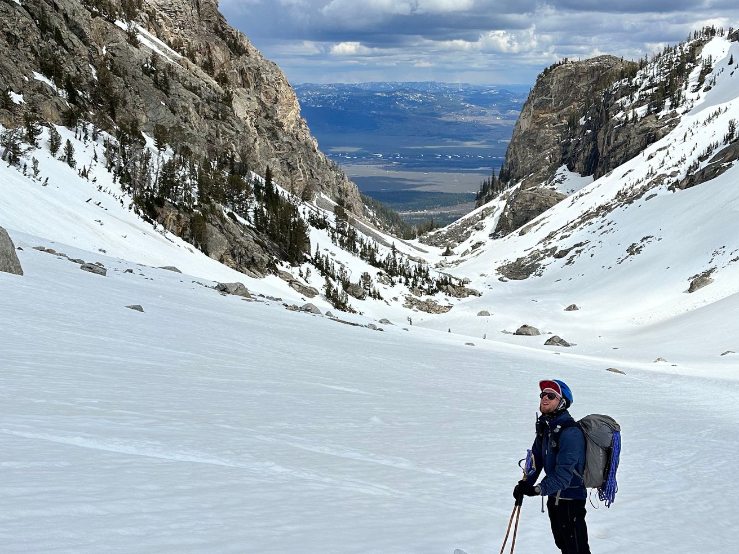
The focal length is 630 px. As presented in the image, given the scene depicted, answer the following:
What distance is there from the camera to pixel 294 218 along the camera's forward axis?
6031cm

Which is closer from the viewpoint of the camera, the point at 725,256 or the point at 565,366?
the point at 565,366

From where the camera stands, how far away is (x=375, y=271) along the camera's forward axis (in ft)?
211

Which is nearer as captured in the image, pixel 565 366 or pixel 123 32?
pixel 565 366

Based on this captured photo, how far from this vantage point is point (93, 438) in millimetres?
7189

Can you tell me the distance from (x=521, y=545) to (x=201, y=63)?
260ft

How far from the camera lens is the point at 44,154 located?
3939 cm

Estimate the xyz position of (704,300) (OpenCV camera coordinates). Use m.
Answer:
(22.83, 1.63, 41.12)

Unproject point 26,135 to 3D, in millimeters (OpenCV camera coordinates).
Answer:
(-20042, -8219, 39105)

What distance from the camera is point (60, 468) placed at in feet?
19.7

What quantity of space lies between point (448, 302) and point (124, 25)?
4141 centimetres

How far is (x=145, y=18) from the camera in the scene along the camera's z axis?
2827 inches

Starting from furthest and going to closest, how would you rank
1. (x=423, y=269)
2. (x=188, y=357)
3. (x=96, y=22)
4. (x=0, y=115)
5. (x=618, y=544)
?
1. (x=423, y=269)
2. (x=96, y=22)
3. (x=0, y=115)
4. (x=188, y=357)
5. (x=618, y=544)

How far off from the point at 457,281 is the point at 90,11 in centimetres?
4611

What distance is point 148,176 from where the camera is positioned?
4561 centimetres

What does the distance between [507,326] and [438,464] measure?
4055 cm

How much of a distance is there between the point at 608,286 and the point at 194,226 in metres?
36.0

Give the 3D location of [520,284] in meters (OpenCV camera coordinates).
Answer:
(18.10, 1.02, 73.58)

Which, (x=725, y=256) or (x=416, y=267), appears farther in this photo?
(x=416, y=267)

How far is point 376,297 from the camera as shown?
56.1 m

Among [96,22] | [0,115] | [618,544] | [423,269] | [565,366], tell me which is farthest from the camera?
[423,269]

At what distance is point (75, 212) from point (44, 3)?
2793cm

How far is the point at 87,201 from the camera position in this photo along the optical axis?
36.0 m
